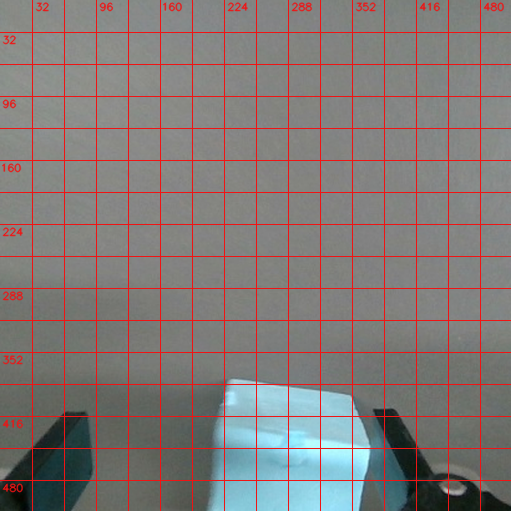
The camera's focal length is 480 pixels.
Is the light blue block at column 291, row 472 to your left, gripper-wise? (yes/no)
no

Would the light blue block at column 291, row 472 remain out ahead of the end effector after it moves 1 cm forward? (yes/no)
yes

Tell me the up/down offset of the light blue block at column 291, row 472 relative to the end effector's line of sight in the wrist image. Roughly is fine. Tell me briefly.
That's 3 cm down, gripper frame.

